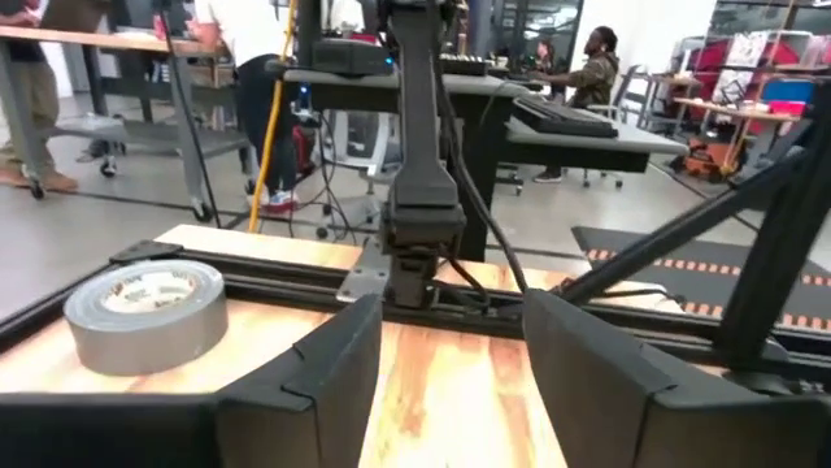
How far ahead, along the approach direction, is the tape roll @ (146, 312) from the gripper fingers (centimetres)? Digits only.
24.2
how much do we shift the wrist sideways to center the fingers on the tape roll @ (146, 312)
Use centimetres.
26.4 to the left
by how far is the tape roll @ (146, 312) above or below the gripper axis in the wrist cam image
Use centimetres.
14.2 down
